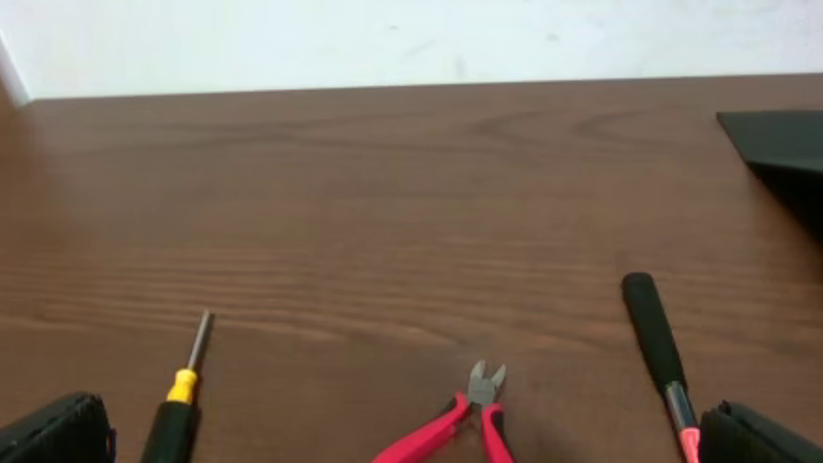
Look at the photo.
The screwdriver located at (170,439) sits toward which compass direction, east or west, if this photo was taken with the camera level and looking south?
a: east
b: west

a

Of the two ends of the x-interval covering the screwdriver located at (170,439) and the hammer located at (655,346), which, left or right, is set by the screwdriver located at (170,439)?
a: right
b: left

b

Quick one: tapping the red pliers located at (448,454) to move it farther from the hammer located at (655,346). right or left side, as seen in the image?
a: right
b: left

a

